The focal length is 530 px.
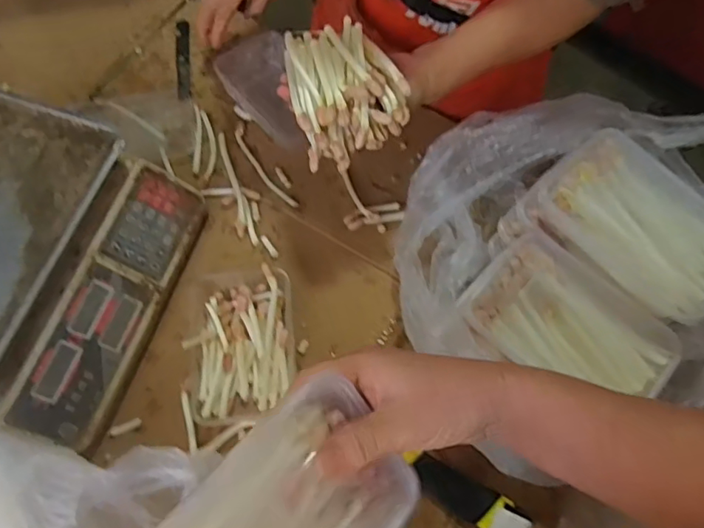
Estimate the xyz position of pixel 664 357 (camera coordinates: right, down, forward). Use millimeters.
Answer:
(268, 81, 479)

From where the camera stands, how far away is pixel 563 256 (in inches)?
19.89

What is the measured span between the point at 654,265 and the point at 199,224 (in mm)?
472

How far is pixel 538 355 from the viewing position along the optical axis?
1.567ft

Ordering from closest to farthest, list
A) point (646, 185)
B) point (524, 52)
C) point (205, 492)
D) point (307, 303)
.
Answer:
point (205, 492)
point (646, 185)
point (524, 52)
point (307, 303)

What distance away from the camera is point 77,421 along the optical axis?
1.765ft

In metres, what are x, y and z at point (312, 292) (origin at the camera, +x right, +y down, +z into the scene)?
(-0.048, 0.033, 0.631)

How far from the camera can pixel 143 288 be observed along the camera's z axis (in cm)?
58.8

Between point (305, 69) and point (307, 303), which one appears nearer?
point (305, 69)

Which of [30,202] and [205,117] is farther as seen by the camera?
[205,117]

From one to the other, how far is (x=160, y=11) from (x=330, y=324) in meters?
0.52

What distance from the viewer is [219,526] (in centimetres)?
28.2

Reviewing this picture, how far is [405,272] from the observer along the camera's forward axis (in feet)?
1.93

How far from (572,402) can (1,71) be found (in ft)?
2.59

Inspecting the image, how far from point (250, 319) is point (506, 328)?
0.885ft

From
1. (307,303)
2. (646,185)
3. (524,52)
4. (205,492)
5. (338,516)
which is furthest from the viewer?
(307,303)

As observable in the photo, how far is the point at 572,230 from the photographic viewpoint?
48.7 cm

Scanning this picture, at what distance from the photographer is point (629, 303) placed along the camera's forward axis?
49.3 cm

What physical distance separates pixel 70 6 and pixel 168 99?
0.767 ft

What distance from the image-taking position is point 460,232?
63.0 centimetres

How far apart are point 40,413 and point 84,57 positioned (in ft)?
1.60

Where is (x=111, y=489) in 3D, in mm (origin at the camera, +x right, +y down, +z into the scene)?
(-173, 163, 375)
